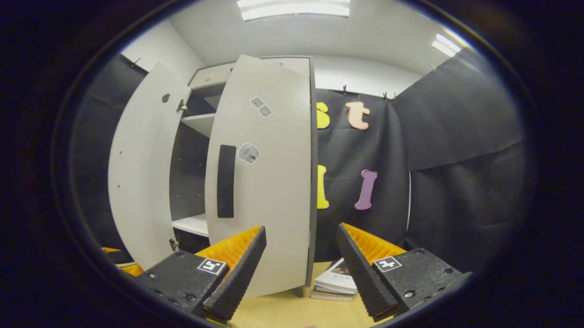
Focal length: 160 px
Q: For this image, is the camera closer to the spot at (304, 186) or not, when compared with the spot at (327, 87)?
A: Yes
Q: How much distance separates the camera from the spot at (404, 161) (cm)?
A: 84 cm
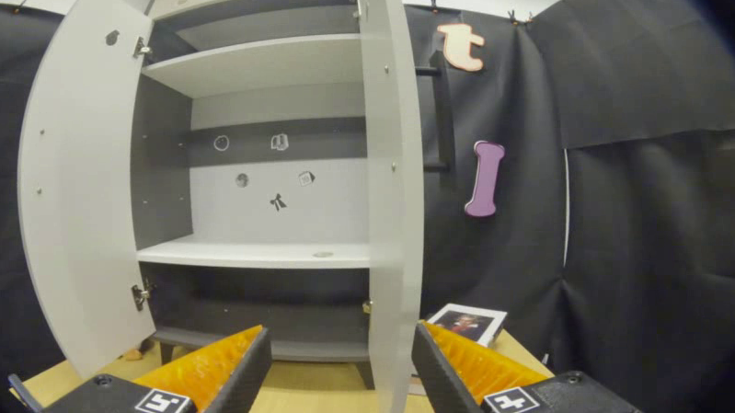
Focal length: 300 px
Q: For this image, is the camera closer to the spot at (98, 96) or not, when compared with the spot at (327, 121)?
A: Yes
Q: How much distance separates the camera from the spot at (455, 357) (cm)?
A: 11 cm
